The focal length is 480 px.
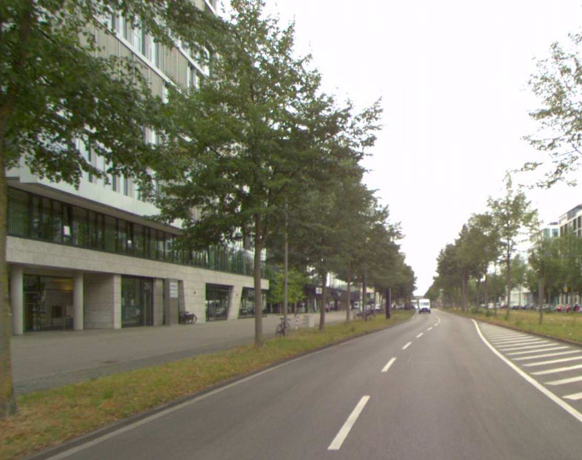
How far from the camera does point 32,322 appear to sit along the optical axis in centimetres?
3117

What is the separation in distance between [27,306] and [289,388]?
25.7 metres

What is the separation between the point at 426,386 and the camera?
8754mm

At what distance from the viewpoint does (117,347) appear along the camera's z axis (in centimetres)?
2099

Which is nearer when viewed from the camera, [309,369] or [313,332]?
[309,369]

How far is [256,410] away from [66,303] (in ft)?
93.4

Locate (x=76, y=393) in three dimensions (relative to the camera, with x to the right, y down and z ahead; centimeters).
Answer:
(-374, 304, 960)

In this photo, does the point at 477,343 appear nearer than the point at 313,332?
Yes

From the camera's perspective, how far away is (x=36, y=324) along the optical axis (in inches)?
1166

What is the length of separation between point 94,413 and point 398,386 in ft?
16.7

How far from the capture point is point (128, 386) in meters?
10.1

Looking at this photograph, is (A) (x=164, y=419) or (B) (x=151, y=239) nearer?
(A) (x=164, y=419)

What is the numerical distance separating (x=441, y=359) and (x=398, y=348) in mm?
4531

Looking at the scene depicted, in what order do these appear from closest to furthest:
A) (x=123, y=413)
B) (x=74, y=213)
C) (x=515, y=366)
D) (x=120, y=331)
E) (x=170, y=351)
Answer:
1. (x=123, y=413)
2. (x=515, y=366)
3. (x=170, y=351)
4. (x=120, y=331)
5. (x=74, y=213)

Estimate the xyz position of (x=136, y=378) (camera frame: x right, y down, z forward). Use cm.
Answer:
(-319, 329, 1119)

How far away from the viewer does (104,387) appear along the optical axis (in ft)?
33.5

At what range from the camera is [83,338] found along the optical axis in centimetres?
2513

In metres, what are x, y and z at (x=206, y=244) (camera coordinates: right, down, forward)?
(-2.49, 0.57, 16.87)

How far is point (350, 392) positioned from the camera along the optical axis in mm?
8845

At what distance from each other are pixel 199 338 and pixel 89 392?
1571cm

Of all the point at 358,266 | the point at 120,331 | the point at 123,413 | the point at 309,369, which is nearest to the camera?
the point at 123,413

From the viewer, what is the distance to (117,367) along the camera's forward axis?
48.5 feet

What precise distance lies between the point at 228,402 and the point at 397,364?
213 inches
